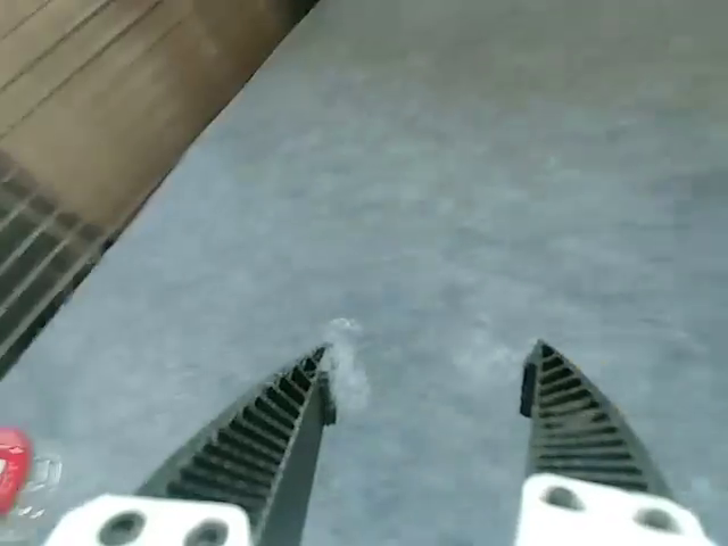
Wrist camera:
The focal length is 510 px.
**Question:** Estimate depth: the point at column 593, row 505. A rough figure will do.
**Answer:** roughly 7 cm

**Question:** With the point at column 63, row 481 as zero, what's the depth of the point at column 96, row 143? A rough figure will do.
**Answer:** roughly 19 cm

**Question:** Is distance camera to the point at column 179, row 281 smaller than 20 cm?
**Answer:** no

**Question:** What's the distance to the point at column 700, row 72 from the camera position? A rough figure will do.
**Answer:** roughly 29 cm

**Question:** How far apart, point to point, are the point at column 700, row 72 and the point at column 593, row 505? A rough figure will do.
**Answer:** roughly 31 cm

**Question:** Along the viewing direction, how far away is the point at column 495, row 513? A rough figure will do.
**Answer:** roughly 23 cm

